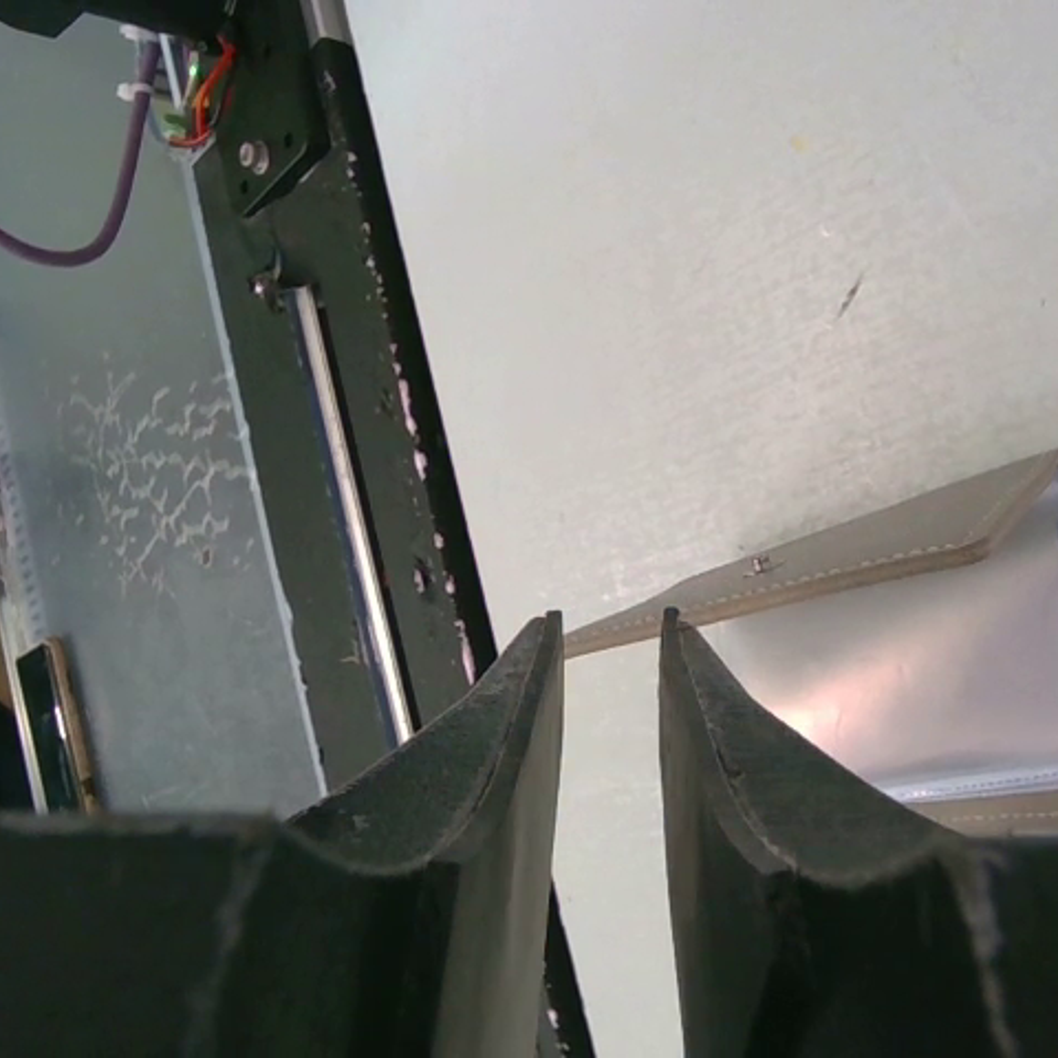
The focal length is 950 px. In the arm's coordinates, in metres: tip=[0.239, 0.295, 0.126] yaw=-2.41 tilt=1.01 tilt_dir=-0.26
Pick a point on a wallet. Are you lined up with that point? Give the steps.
Wallet: at (918, 629)
Going straight down, the gripper lands at: (828, 581)
Gap right in the picture: about 0.002 m
Gap up in the picture: about -0.017 m
Picture right, in the arm's axes = (cos(yaw), sin(yaw)) = (cos(-2.41), sin(-2.41)) = (-0.744, -0.668)
Picture up, in the arm's axes = (-sin(yaw), cos(yaw)) = (0.668, -0.744)
Move = gap right * picture right + gap up * picture up = 0.002 * (-0.744, -0.668) + (-0.017) * (0.668, -0.744) = (-0.013, 0.011) m
Target = tip + move = (0.239, 0.295) + (-0.013, 0.011) = (0.226, 0.306) m
Length of the move = sqrt((-0.013)^2 + 0.011^2) = 0.017 m
Lined up (within 0.02 m)? 0.017 < 0.02, so yes
